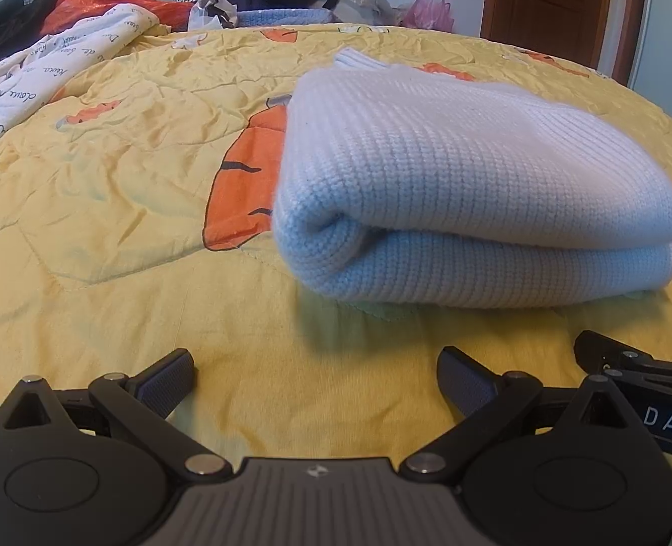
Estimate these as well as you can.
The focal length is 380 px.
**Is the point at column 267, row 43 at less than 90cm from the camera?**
yes

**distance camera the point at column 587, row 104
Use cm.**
42.8cm

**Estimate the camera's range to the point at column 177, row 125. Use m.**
0.294m

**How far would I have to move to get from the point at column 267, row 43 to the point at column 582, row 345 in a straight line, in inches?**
23.4in

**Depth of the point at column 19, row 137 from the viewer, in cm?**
30.2cm

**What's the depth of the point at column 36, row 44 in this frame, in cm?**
45.5cm

